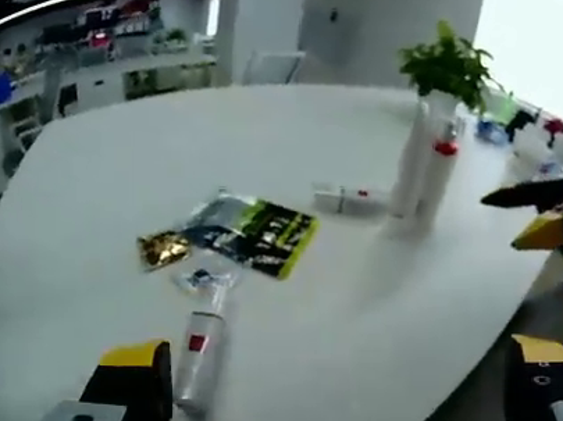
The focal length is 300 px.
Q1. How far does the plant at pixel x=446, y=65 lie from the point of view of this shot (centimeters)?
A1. 83.7

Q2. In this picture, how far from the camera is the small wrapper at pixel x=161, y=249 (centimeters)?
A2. 33.0

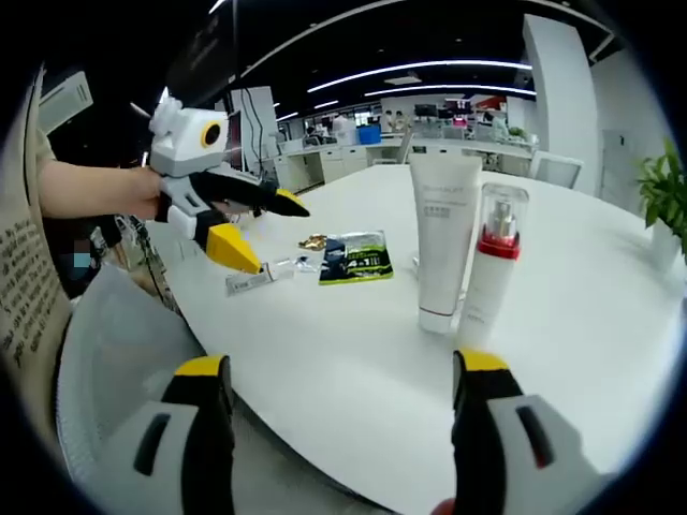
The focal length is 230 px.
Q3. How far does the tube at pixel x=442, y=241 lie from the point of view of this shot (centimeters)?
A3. 17.8

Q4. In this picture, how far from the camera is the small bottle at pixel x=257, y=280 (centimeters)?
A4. 36.8

